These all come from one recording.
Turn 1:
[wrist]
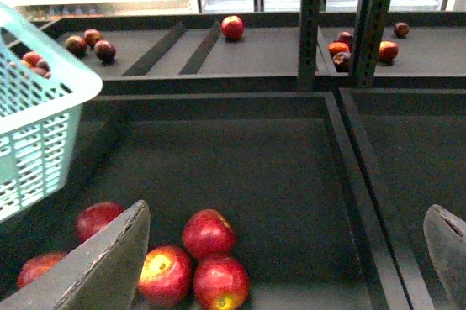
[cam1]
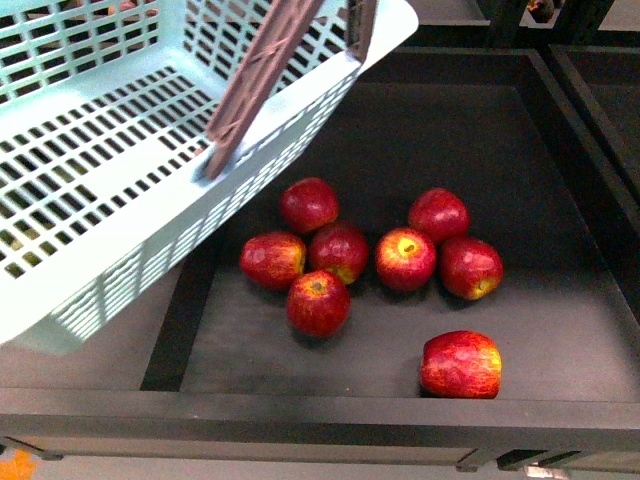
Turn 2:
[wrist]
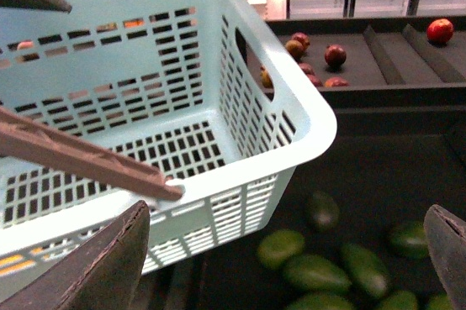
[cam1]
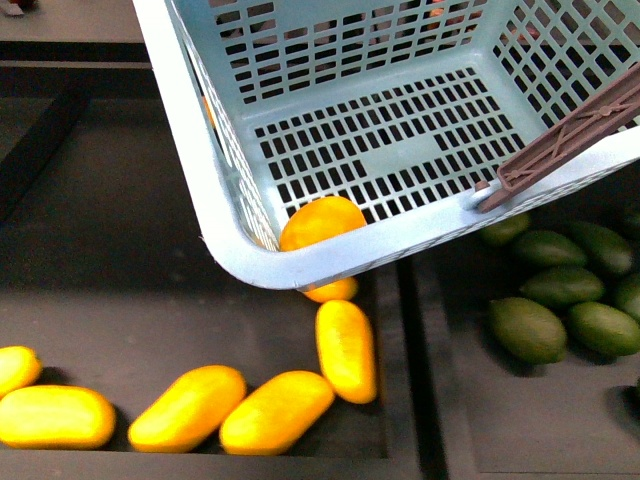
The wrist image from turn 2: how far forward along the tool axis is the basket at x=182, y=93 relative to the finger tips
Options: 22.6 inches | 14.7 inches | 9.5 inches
14.7 inches
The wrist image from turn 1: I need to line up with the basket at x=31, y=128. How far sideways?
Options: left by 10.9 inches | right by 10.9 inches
left by 10.9 inches
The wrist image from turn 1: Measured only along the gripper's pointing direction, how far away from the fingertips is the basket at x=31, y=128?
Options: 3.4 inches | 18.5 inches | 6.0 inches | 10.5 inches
10.5 inches
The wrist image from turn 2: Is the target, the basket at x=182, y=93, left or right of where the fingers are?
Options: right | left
left
